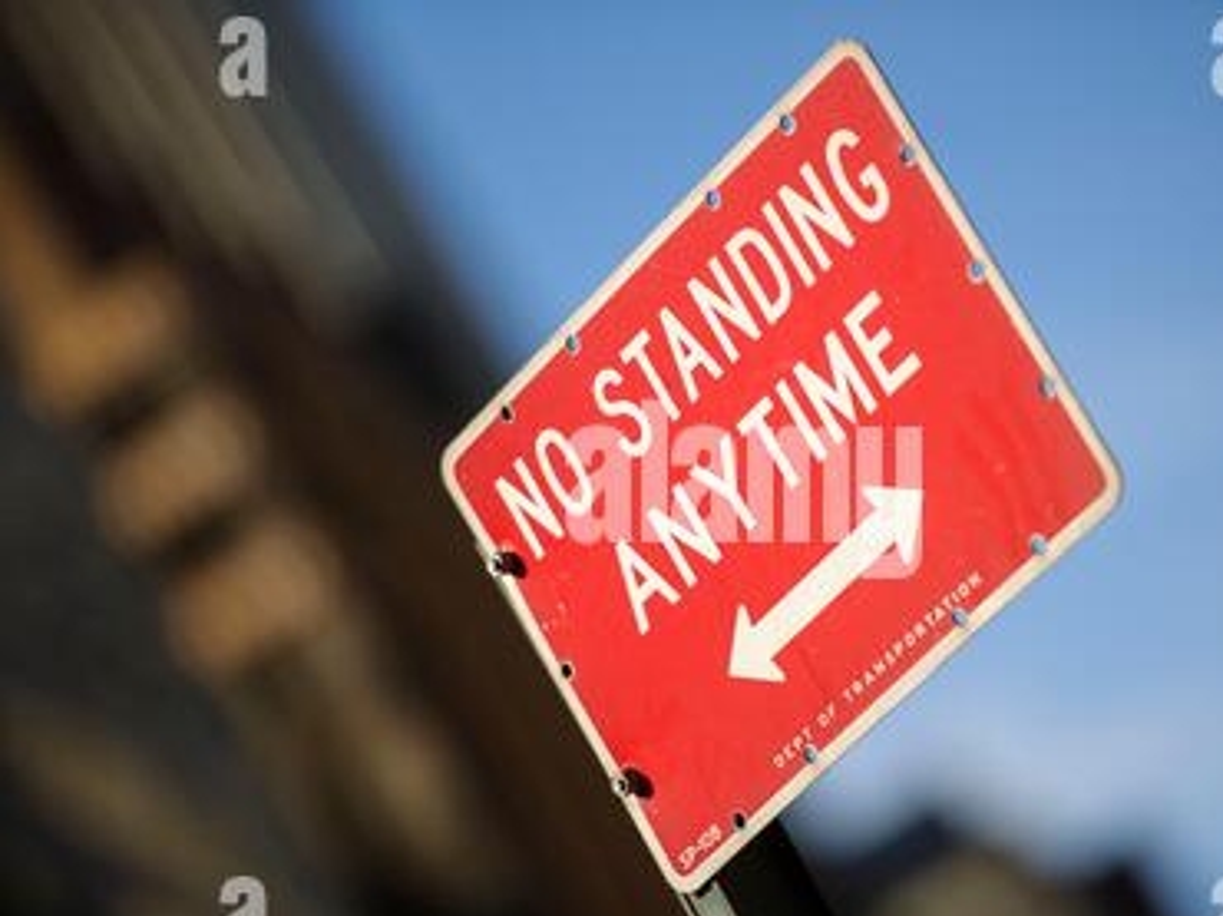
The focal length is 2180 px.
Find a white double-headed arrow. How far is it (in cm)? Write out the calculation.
Position in the image: (824, 583)
Endpoints: (728, 672), (920, 491)
Apparent span = √((920 - 728)² + (672 - 491)²) = 264 px
Physical span ≈ 13.0 cm
Depth = focal length × physical span / apparent span = 2180 × 13.0 / 264 = 107.3 cm
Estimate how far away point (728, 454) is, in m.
1.081
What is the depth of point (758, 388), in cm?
108.2
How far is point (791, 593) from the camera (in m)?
1.083
